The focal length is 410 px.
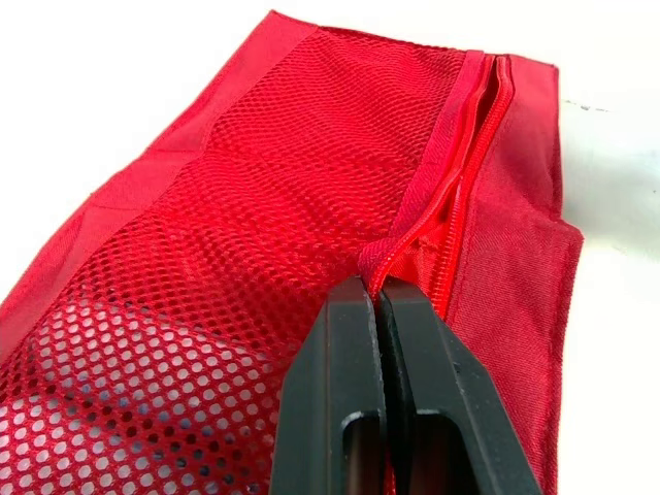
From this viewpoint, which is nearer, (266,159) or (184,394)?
(184,394)

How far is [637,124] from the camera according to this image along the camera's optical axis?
0.218 meters

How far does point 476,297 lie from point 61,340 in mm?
114

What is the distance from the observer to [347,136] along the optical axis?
0.158 meters

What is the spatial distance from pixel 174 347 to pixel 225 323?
0.014 m

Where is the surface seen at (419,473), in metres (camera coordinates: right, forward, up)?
(0.013, 0.058, -0.033)

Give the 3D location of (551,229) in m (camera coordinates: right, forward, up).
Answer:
(0.081, 0.149, 0.007)

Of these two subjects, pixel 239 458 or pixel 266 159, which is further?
pixel 266 159

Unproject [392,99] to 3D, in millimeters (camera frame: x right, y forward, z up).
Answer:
(26, 173, 63)

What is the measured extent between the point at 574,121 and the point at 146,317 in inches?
8.90

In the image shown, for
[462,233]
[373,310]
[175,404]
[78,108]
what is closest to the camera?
[373,310]

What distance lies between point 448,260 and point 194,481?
0.086 metres

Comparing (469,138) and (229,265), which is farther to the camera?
(469,138)

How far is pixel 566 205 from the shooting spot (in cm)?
17.6

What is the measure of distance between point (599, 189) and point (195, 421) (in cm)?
19.4

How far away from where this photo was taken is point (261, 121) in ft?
0.548

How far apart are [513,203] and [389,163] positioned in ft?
0.157

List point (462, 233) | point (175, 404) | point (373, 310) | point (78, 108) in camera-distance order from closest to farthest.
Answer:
point (373, 310) → point (175, 404) → point (462, 233) → point (78, 108)

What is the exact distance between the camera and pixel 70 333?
10.6 cm

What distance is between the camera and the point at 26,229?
0.163m

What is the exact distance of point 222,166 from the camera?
0.489 ft

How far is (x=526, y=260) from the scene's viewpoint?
0.437ft

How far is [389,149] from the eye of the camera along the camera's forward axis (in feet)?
0.498
